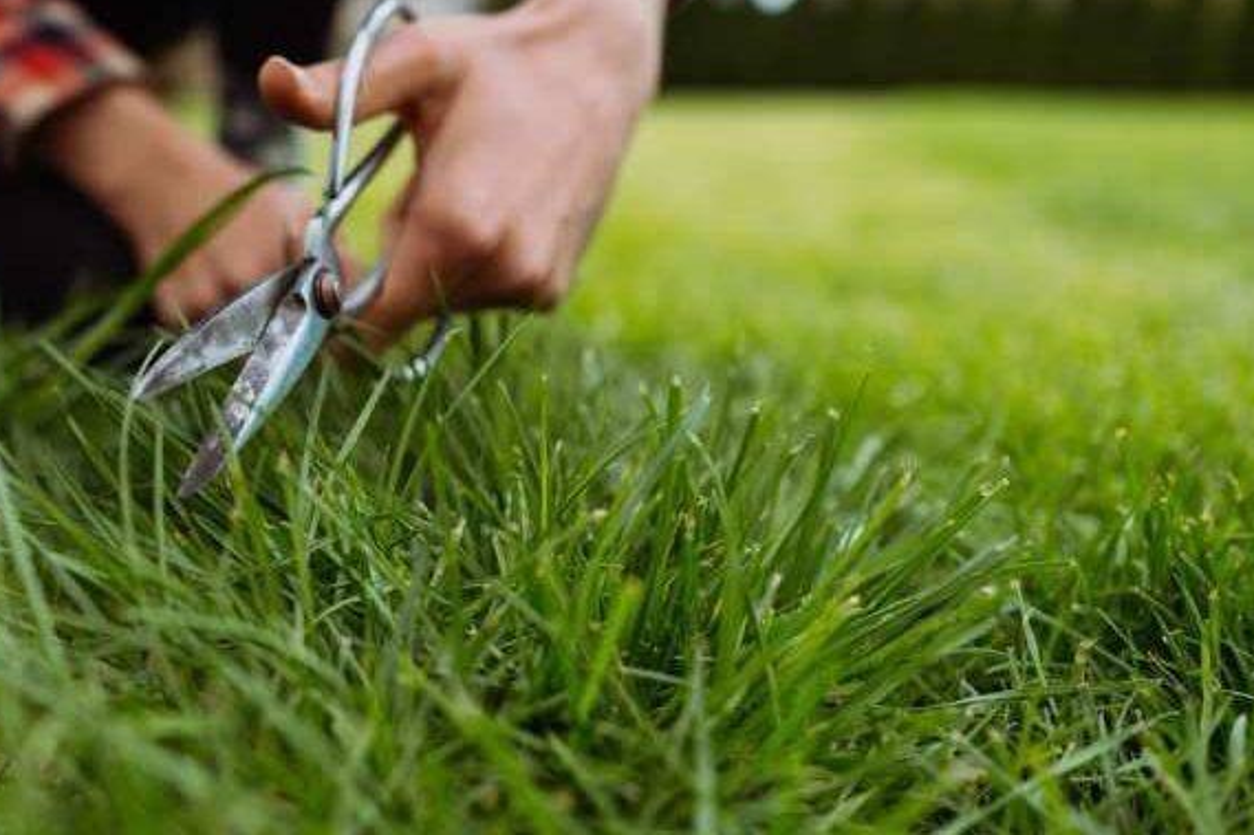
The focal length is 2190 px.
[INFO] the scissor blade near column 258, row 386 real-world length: 7 centimetres
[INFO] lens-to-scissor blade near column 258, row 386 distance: 64 centimetres
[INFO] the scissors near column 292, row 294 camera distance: 67 centimetres
